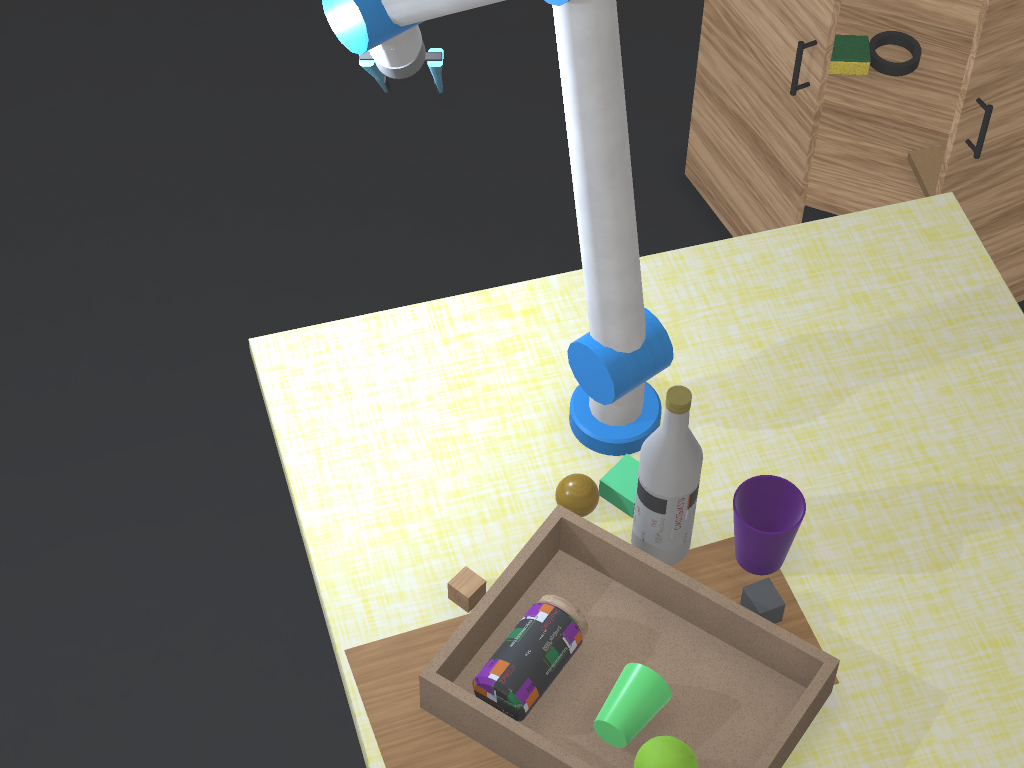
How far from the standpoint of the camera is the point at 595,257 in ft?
8.38

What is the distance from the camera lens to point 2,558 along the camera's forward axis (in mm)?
3556

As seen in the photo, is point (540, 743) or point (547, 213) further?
point (547, 213)

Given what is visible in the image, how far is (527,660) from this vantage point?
8.150ft

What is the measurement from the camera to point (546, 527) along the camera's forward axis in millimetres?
2608

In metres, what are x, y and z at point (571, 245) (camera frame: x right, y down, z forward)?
(0.114, -0.266, 4.028)

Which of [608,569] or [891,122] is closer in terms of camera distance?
[608,569]

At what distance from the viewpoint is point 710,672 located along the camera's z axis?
2565 millimetres

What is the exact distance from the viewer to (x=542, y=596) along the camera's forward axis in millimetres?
2630

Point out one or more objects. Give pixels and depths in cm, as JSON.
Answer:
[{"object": "cup", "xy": [766, 522], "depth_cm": 267.6}]

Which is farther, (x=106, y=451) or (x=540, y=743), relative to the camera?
(x=106, y=451)

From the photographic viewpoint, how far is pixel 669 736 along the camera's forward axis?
96.00 inches

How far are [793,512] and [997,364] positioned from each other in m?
0.45

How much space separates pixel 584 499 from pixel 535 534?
102mm

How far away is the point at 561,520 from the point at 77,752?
1108mm

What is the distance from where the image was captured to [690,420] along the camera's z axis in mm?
2813

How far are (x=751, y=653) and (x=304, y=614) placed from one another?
1124 mm

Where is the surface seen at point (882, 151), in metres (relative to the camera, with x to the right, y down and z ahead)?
(0.737, -0.462, 4.177)
